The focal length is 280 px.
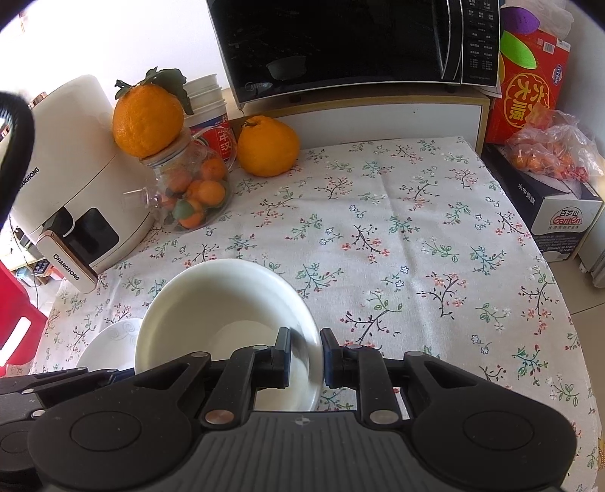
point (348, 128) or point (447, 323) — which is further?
point (348, 128)

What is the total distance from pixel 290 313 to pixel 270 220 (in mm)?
254

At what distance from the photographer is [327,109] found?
1.437 ft

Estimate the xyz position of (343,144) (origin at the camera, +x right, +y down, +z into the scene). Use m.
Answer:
(0.070, -0.216, 0.460)

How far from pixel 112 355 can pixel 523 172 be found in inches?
32.07

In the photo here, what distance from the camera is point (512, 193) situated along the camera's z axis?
52.2cm

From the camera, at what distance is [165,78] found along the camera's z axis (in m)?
0.266

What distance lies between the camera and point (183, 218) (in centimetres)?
36.6

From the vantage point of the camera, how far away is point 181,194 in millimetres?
363

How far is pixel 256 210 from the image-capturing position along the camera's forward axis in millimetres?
388

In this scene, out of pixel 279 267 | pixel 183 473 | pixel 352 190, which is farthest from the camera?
pixel 352 190

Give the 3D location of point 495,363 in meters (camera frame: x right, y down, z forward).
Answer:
(0.178, 0.089, 0.206)

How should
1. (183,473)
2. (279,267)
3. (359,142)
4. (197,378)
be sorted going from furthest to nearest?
1. (359,142)
2. (279,267)
3. (197,378)
4. (183,473)

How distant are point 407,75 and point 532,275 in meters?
0.340

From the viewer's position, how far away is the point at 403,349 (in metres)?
0.237

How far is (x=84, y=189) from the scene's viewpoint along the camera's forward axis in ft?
0.941

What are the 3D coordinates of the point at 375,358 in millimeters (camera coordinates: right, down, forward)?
(24, 30, 88)

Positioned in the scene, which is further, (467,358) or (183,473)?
(467,358)

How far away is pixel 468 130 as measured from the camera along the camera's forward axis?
1.441 feet

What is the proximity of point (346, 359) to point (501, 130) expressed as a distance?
2.423 ft

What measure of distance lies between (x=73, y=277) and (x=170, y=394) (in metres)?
0.371

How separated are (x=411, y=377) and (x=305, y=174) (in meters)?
0.392

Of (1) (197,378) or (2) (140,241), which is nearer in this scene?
(1) (197,378)
